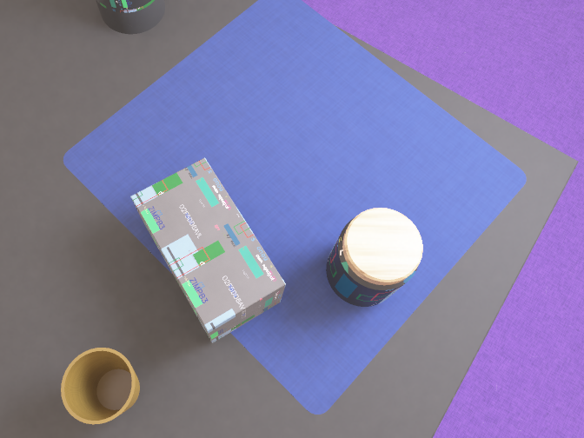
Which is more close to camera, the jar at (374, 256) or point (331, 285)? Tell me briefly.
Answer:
It's the jar at (374, 256).
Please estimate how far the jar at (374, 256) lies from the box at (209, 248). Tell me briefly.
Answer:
Best guess: 0.157 meters.
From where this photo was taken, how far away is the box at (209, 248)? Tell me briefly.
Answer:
The depth is 0.511 meters.
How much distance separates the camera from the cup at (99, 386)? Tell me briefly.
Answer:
Maybe 0.533 meters.
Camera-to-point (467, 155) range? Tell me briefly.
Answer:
Somewhere near 0.671 meters.
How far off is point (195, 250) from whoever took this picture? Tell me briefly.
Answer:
Approximately 0.509 meters.
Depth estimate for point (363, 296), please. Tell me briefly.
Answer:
About 0.544 meters from the camera.
